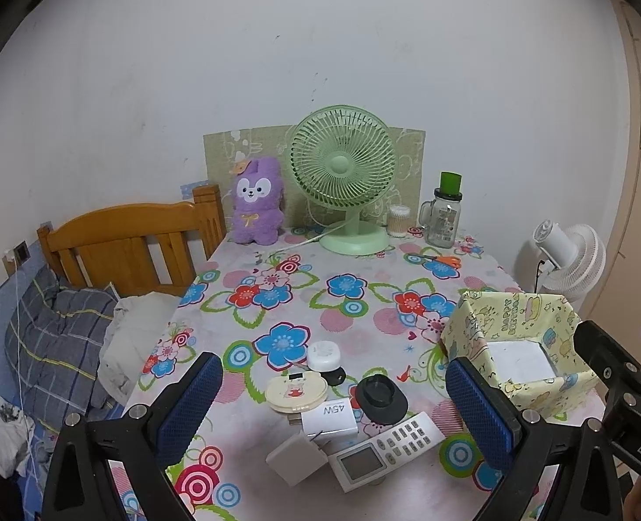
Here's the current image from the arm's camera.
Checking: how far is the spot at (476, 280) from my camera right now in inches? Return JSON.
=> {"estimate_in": 19.8}
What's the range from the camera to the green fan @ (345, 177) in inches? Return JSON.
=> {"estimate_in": 19.1}
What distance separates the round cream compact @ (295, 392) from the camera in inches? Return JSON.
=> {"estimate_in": 10.7}
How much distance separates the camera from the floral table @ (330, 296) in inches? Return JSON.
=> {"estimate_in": 18.6}
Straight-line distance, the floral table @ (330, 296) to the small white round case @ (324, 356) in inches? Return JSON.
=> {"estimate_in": 6.3}
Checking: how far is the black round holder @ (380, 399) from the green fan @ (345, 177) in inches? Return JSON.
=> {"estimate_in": 14.9}
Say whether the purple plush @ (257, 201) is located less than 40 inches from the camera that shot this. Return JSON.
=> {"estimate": true}
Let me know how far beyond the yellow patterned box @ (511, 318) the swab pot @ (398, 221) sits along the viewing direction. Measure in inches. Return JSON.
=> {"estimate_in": 14.4}
